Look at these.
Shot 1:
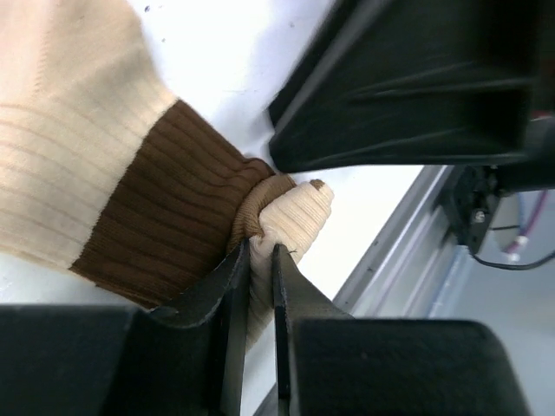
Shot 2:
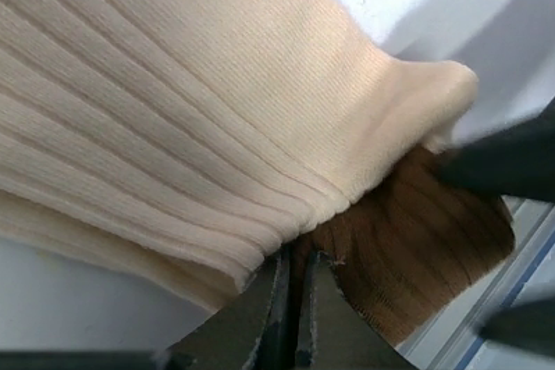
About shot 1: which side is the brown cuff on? left
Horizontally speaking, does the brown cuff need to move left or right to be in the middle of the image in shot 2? left
